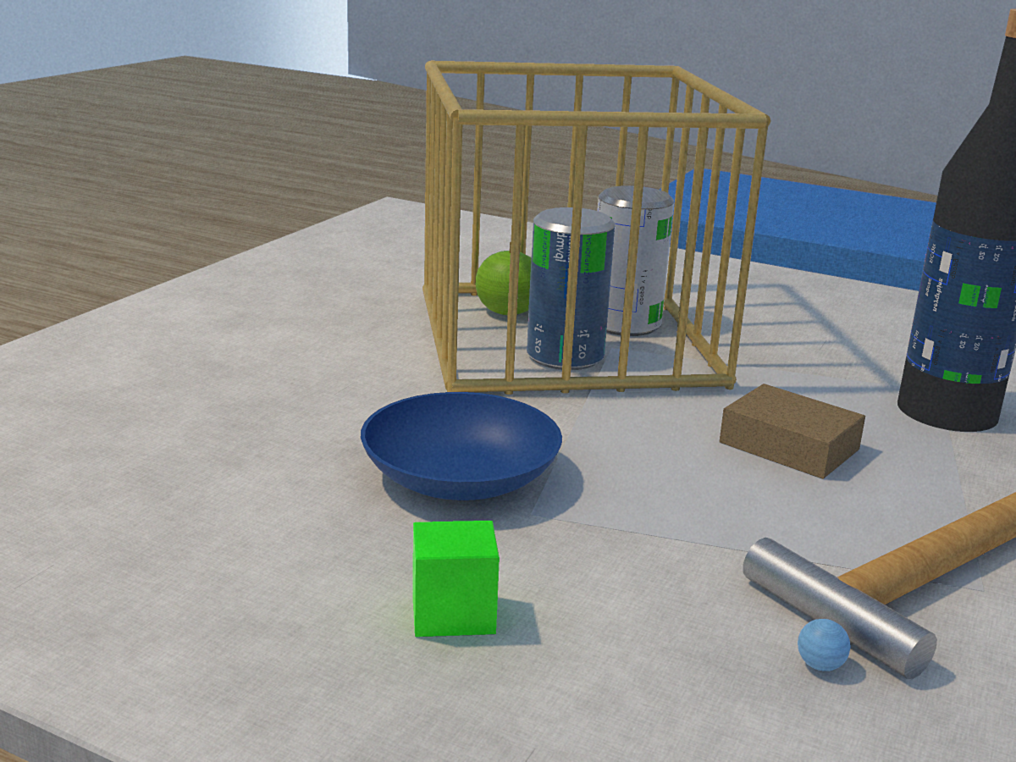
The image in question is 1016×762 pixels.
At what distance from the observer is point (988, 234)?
2.641 ft

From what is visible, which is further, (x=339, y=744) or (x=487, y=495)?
(x=487, y=495)

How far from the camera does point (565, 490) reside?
2.477 feet

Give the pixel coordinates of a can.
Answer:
(646, 257)

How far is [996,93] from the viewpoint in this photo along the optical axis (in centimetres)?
79.7

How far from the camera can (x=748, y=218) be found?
2.833ft

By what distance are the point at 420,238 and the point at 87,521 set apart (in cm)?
64.5

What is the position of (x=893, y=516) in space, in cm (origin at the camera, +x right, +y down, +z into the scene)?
(25.0, 8.8, 74.1)

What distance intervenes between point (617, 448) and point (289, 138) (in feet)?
13.28

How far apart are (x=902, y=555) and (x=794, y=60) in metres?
4.08

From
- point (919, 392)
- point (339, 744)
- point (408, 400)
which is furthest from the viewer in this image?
point (919, 392)

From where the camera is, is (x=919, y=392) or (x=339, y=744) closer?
(x=339, y=744)

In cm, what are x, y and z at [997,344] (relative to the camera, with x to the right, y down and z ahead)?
(35.9, -2.7, 83.7)

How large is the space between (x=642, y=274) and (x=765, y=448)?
242 mm

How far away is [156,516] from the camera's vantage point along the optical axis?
0.70 m

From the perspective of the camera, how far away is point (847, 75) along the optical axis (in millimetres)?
4280

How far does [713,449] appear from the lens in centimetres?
82.0

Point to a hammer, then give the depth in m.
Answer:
(881,583), 0.630 m

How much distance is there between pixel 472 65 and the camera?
101.2 cm
